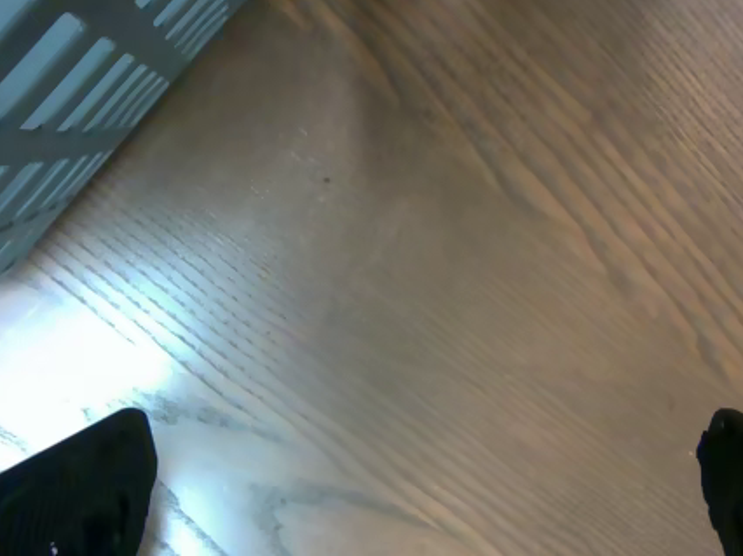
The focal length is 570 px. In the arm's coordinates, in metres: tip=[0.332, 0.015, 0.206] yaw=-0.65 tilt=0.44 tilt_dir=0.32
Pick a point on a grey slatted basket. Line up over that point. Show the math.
Grey slatted basket: at (37, 27)
Going straight down, the gripper lands at: (317, 267)
Error right in the picture ≈ -0.068 m
Error up in the picture ≈ 0.074 m
Picture right, in the arm's axes = (cos(yaw), sin(yaw)) = (cos(-0.65), sin(-0.65)) = (0.796, -0.605)
Picture up, in the arm's axes = (-sin(yaw), cos(yaw)) = (0.605, 0.796)
Move = error right * picture right + error up * picture up = -0.068 * (0.796, -0.605) + 0.074 * (0.605, 0.796) = (-0.009, 0.100) m
Goal = tip + move = (0.332, 0.015) + (-0.009, 0.100) = (0.323, 0.115) m
Distance to move = sqrt((-0.009)^2 + 0.100^2) = 0.100 m
Already lined up (within 0.02 m)? 0.100 >= 0.02, so no
